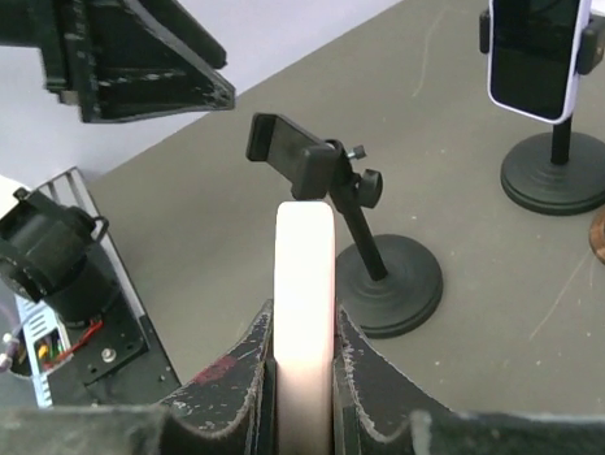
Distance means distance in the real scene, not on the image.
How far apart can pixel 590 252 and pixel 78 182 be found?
676 millimetres

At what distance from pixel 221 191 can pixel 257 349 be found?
56.4 centimetres

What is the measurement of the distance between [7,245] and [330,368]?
0.444m

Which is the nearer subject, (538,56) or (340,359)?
(340,359)

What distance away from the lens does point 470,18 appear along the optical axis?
77.0 cm

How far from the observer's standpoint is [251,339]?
108 mm

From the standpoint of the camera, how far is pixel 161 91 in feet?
0.945

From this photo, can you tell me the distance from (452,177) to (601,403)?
27.5 centimetres

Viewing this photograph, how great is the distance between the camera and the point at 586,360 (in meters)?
0.381

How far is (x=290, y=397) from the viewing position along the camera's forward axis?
7.9 cm

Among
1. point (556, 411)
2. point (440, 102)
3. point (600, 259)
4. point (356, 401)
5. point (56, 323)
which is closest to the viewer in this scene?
point (356, 401)

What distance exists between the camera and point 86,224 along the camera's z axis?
0.503 m

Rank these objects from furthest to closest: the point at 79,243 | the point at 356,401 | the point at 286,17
1. the point at 286,17
2. the point at 79,243
3. the point at 356,401

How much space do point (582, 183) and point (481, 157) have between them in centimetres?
11.6

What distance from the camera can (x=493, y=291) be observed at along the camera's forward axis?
0.446 metres

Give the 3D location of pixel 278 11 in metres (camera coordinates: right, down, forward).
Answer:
(-0.038, -0.345, 0.821)

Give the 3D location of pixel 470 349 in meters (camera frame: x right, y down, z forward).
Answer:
(0.140, 0.101, 0.415)

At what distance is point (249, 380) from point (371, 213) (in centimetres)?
47.5

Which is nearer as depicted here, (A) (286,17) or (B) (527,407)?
(B) (527,407)

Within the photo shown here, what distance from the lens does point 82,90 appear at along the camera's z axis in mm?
266

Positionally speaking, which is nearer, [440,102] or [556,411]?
[556,411]

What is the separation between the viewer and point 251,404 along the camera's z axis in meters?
0.076

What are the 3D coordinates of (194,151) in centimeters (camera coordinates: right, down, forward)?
(-15.5, -10.8, 73.8)
